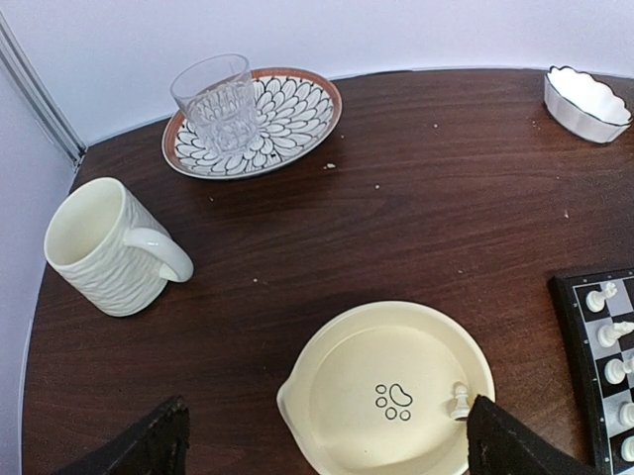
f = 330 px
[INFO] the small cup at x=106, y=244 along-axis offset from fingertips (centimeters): 12.4
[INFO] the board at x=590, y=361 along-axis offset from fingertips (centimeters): 7.6
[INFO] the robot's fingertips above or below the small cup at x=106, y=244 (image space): below
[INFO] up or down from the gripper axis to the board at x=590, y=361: down
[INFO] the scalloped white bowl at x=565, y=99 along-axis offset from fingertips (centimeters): 30.4
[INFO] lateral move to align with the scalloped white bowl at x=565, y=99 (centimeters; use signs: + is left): -29.5
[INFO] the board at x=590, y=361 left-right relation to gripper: right
